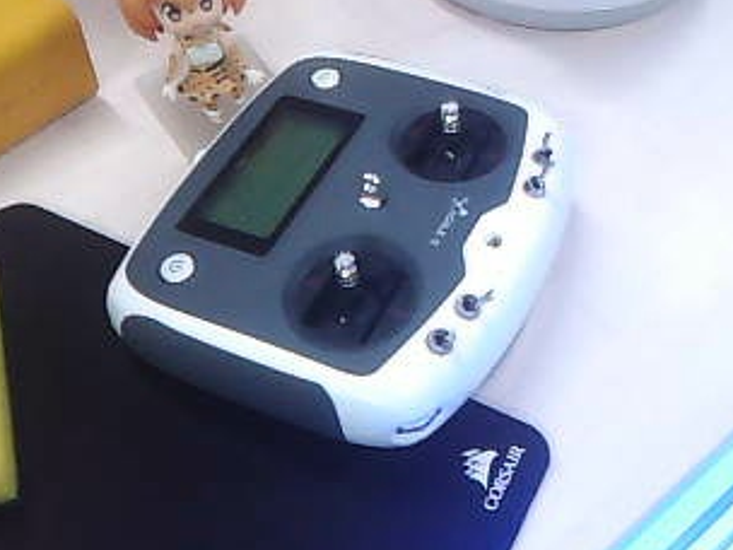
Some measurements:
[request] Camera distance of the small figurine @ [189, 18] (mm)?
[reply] 486 millimeters
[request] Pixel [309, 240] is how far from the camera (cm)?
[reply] 43.9 centimeters
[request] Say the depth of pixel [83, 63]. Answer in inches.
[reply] 21.0 inches
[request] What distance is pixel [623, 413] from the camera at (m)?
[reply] 0.449 meters
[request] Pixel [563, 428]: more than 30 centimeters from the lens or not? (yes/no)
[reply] yes
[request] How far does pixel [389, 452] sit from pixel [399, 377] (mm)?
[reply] 53 millimeters
